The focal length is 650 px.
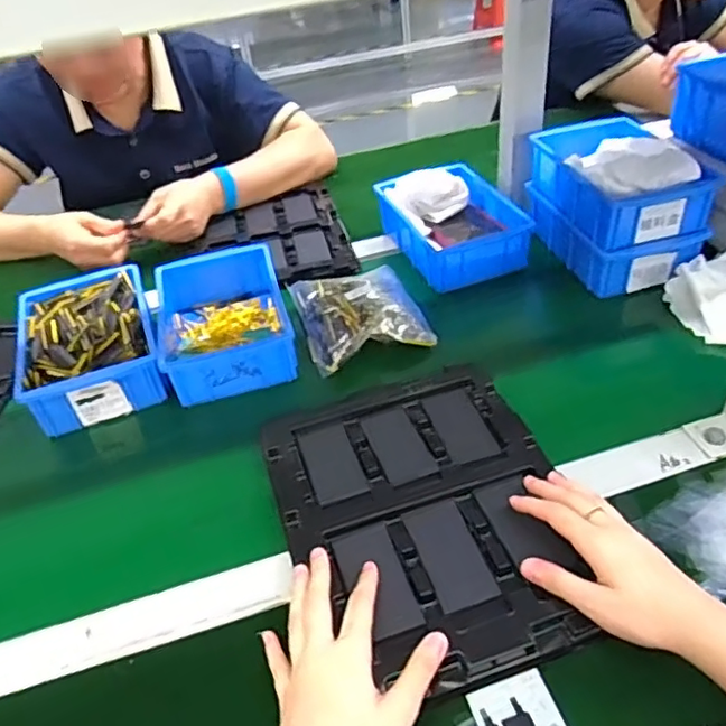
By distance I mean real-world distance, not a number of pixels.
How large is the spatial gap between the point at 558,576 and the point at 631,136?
60.4 cm

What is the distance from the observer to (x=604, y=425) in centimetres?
86.8

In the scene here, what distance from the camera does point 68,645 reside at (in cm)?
48.5

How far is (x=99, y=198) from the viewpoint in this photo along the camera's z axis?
1089 millimetres

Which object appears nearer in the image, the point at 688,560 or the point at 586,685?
the point at 586,685

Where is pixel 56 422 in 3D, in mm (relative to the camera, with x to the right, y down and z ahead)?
(-306, 60, 653)

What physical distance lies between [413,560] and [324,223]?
1.933 ft

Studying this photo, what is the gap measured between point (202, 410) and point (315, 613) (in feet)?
1.09

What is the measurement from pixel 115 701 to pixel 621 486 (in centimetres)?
48.4

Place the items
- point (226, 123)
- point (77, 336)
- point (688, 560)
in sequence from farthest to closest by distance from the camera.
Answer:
point (226, 123) → point (77, 336) → point (688, 560)

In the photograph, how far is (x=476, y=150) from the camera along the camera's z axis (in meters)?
1.05

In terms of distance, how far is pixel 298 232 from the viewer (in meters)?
0.93

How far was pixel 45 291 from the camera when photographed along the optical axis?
77.1cm

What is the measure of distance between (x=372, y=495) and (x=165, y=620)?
7.24 inches

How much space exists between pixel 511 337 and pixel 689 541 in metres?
0.45

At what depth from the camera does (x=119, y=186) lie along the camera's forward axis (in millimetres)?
1077

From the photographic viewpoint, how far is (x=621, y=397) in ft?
2.74

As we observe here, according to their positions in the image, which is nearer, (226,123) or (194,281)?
(194,281)

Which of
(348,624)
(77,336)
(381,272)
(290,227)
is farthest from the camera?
(290,227)

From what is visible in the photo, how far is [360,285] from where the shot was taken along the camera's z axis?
0.74 metres

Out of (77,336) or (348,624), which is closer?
(348,624)

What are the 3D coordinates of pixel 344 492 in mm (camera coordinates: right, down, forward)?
(-15, 107, 538)

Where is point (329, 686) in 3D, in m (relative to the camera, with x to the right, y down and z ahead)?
(-0.020, 0.195, 0.394)
